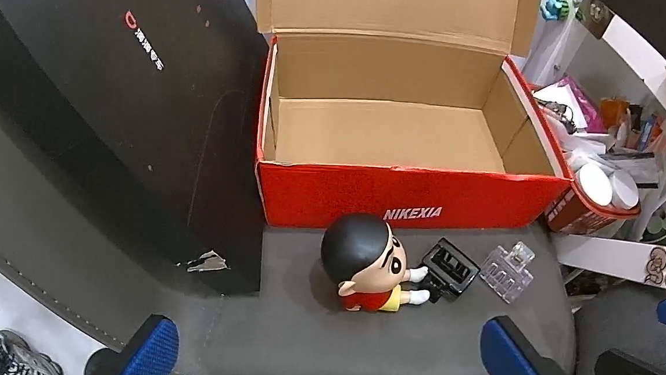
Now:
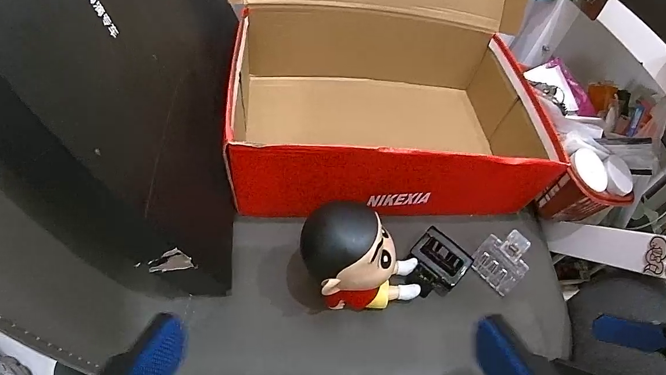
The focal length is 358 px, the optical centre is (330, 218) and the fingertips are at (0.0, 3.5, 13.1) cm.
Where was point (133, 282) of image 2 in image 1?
[172, 281]
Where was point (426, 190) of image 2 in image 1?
[438, 205]
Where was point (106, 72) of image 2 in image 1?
[154, 101]
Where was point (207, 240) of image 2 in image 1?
[239, 246]
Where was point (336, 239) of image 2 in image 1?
[351, 246]
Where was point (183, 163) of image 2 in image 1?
[219, 178]
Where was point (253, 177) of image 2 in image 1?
[281, 192]
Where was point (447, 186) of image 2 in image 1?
[458, 201]
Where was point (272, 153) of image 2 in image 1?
[298, 171]
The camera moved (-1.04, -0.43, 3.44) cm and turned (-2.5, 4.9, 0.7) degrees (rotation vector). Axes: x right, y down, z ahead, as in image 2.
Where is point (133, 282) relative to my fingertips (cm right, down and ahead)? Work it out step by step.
Match in image 1: (172, 281)
Lens distortion: too large to triangulate
Depth ~ 23.3 cm
Right of the camera ~ -14.6 cm
Down from the camera ~ 4.8 cm
Offset = (right, down, depth) - fingertips = (-14.6, 4.8, 23.3) - (0.0, 3.5, 13.1) = (-14.6, 1.3, 10.2) cm
Would closing now pinch that exact spot? no
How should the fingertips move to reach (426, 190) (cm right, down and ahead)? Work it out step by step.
Match in image 1: (438, 205)
Lens distortion: too large to triangulate
Depth ~ 31.1 cm
Right of the camera ~ 8.5 cm
Down from the camera ~ -2.5 cm
Offset = (right, down, depth) - fingertips = (8.5, -2.5, 31.1) - (0.0, 3.5, 13.1) = (8.5, -6.0, 18.0) cm
Would closing now pinch that exact spot? no
